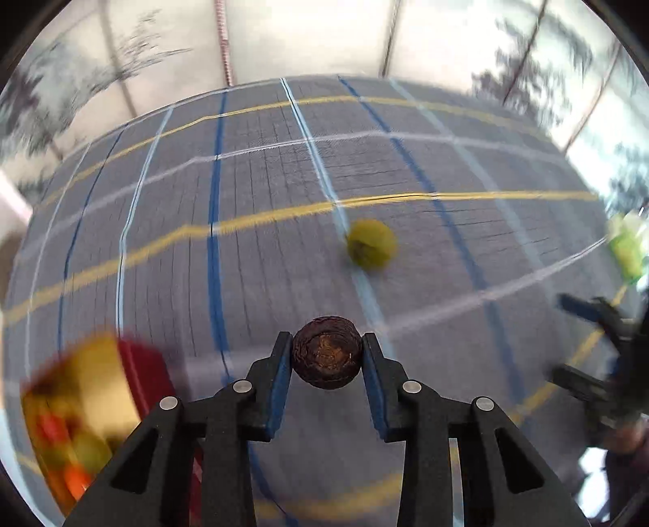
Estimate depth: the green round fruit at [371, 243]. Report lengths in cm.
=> 16.0
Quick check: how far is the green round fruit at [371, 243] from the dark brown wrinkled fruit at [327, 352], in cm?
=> 8.3
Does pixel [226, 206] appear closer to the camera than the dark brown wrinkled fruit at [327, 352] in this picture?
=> No
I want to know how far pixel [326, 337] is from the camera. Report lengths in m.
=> 0.107
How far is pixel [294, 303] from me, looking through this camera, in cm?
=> 16.9
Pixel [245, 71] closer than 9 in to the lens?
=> No
